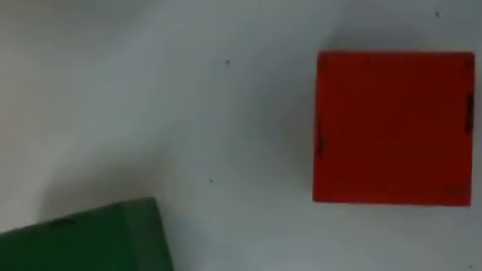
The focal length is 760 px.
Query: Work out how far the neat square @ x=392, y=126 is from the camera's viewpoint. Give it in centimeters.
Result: Roughly 24.0 cm from the viewpoint.
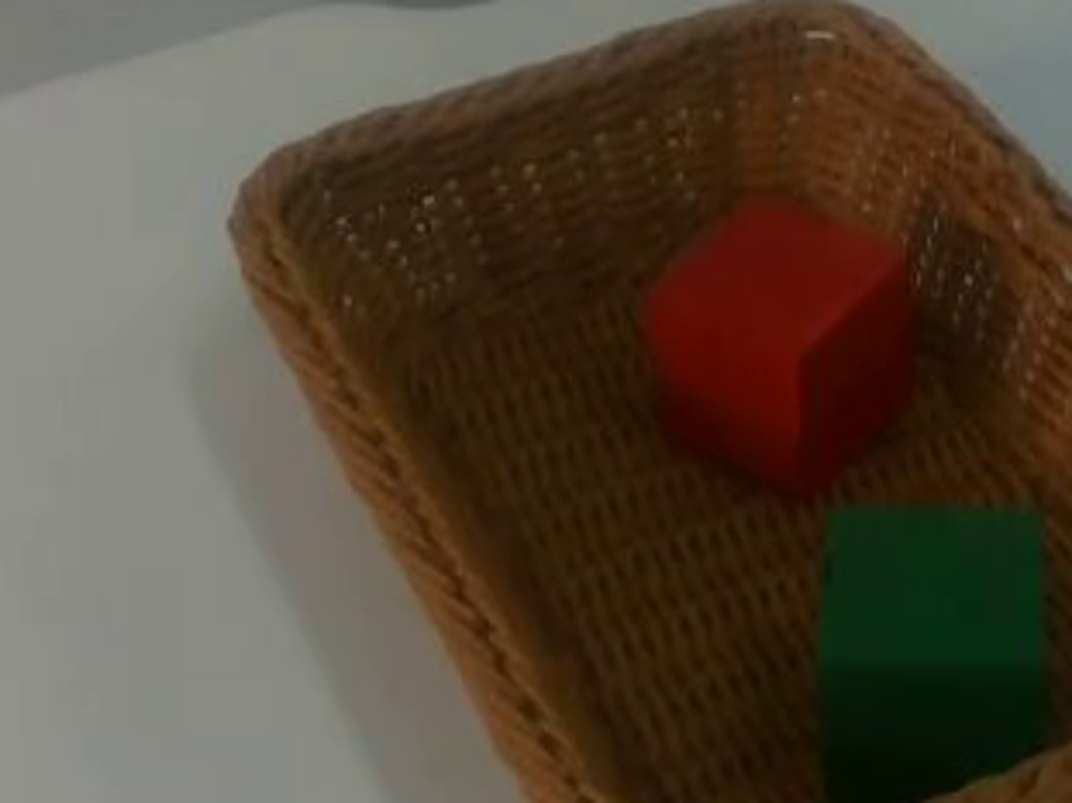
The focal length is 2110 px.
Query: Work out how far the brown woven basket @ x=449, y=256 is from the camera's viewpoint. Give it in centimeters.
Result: Roughly 59.5 cm from the viewpoint.
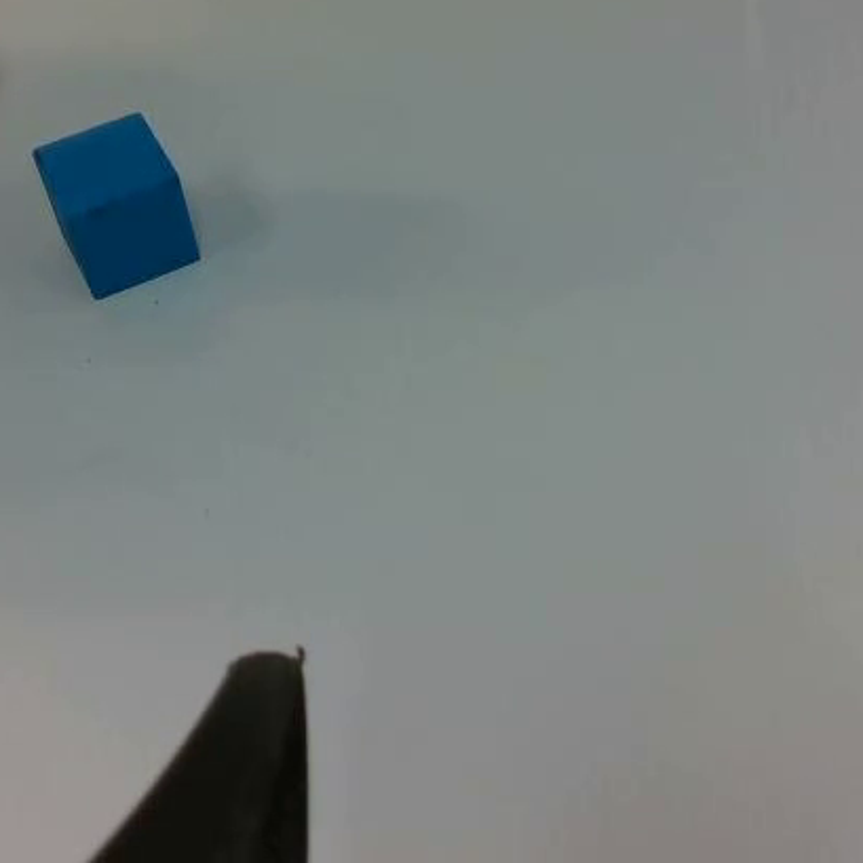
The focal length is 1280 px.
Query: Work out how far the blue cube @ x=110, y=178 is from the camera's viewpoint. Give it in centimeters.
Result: Roughly 52.8 cm from the viewpoint.
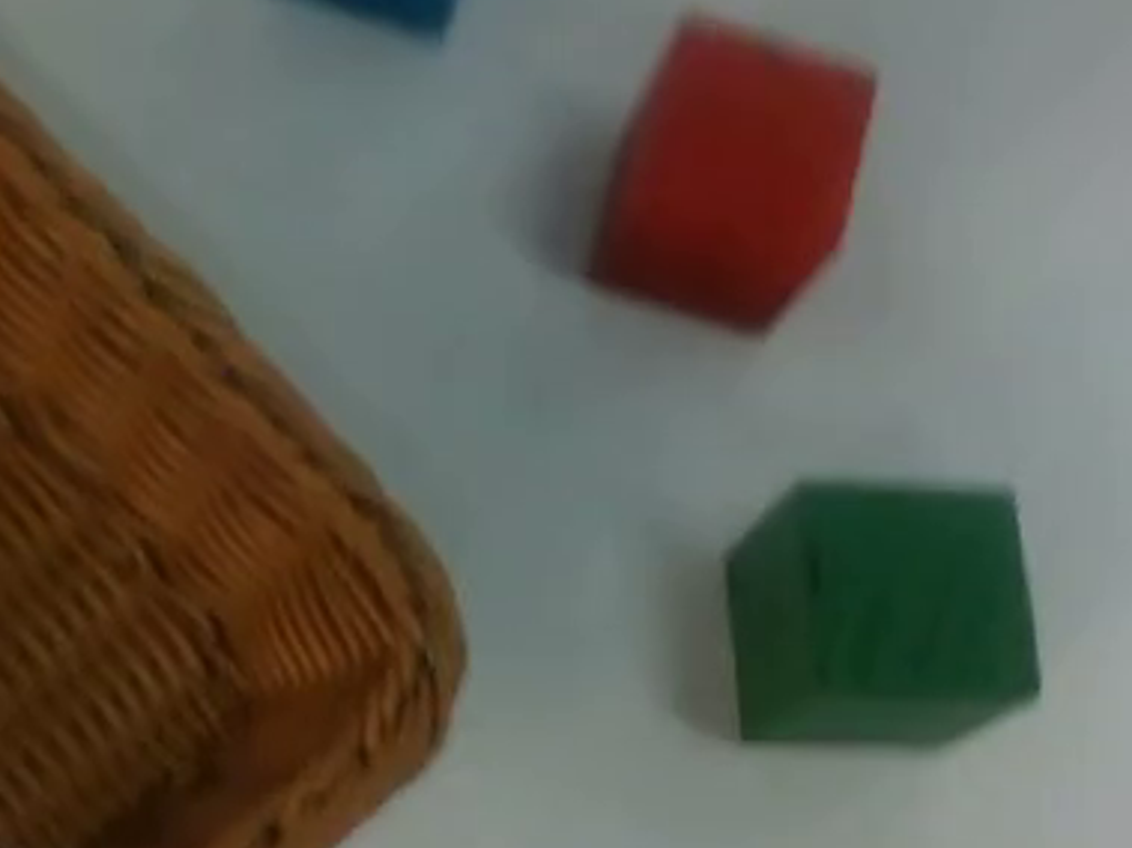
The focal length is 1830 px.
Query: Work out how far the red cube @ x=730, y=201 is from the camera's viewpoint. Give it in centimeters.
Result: Roughly 41.8 cm from the viewpoint.
